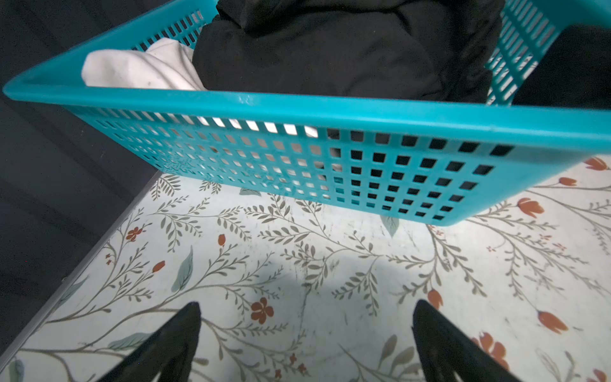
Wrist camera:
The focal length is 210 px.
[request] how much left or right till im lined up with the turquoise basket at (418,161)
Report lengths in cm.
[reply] Looks like 5.2cm to the right.
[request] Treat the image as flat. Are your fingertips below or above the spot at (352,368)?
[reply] In the image, the fingertips are above the spot at (352,368).
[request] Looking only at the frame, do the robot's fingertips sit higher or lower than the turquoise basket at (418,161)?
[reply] In the frame, the robot's fingertips appear lower than the turquoise basket at (418,161).
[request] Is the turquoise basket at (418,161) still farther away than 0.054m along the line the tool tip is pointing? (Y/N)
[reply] N
